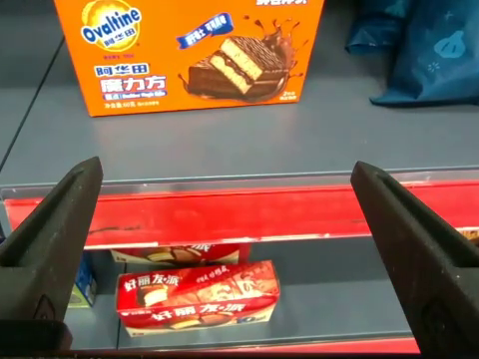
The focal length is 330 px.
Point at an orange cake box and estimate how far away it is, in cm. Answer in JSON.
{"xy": [171, 55], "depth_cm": 23.1}
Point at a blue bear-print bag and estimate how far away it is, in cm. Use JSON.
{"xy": [461, 61], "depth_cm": 22.9}
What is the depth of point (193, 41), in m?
0.225
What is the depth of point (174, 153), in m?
0.232
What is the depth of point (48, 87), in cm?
29.3
